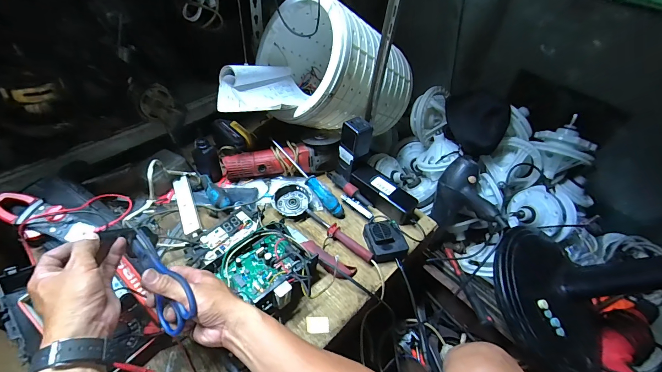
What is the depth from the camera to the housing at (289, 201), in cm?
71.0
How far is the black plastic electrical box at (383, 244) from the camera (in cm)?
64.6
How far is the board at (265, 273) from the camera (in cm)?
57.2
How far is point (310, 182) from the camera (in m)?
0.708
